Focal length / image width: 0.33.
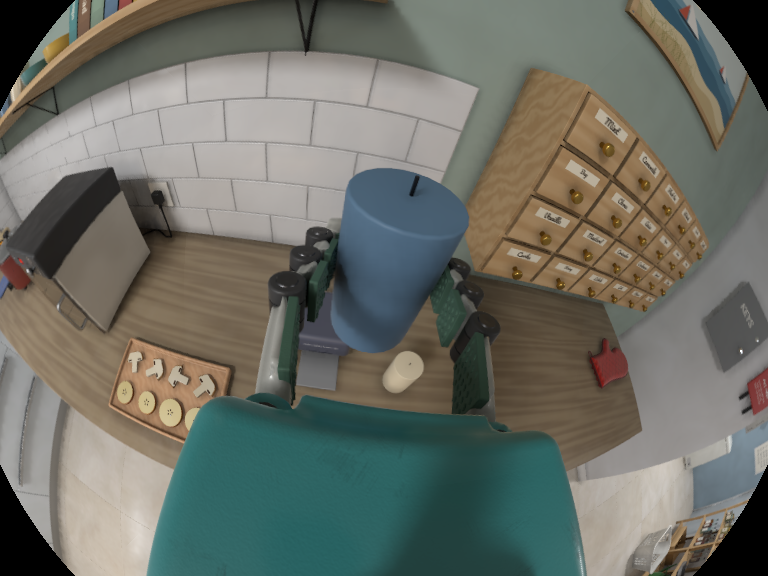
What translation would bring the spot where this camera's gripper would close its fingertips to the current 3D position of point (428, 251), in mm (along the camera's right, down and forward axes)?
(15, 4, -54)

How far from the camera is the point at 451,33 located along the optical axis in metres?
0.268

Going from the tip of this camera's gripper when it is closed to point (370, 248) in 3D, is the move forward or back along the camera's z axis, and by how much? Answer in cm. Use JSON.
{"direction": "back", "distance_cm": 5.1}

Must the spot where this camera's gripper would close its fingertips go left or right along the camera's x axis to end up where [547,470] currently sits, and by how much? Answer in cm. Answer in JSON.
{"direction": "right", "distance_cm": 3.3}

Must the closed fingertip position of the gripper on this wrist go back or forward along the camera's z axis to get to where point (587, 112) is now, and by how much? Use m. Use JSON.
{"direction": "forward", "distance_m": 0.060}

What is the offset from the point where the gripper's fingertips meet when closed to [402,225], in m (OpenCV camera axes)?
(0.005, -0.005, -0.059)

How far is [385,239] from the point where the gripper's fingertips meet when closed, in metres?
0.057

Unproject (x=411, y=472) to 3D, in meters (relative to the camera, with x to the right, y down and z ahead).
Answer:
(0.005, 0.031, 0.035)

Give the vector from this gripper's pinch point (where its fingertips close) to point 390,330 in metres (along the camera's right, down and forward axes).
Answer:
(0.002, 0.041, -0.008)

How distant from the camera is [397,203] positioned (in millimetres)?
98

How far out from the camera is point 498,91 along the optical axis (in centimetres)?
34.6

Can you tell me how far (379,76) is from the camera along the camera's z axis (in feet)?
1.118

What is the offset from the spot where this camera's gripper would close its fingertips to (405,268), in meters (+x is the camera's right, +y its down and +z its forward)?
(0.007, 0.010, -0.048)

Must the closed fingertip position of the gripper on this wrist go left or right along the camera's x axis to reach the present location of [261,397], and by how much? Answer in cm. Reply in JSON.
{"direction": "left", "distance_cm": 3.1}

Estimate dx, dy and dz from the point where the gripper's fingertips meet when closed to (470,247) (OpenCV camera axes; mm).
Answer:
(184, -70, 374)

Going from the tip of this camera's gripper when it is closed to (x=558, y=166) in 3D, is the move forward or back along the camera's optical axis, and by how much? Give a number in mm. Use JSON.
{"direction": "forward", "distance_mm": 137}

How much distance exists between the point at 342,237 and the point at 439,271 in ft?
0.151

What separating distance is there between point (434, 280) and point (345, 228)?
47 millimetres

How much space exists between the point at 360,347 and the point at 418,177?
10.7cm

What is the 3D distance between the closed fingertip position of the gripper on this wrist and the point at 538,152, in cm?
34.5
